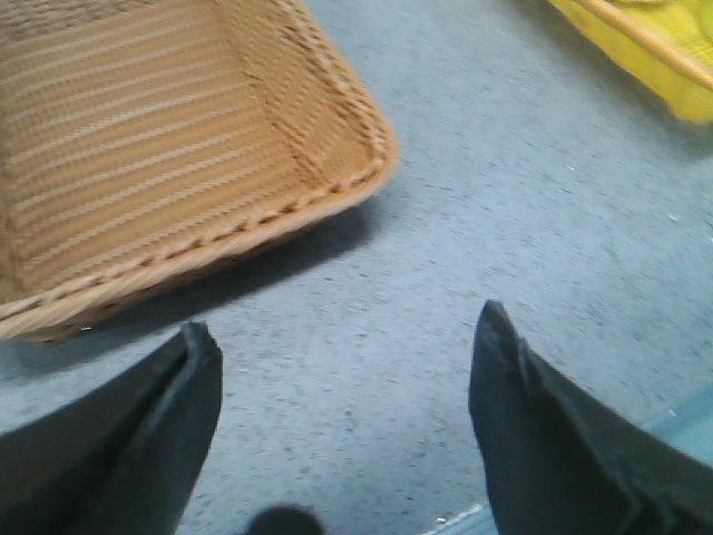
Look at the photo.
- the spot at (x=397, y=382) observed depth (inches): 10.9
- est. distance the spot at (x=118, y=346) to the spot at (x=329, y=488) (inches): 5.3
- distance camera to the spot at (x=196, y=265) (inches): 9.7
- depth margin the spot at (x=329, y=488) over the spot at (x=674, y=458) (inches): 7.0
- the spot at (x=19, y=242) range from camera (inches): 12.5
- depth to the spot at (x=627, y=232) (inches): 12.8
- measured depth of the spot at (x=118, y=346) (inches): 11.4
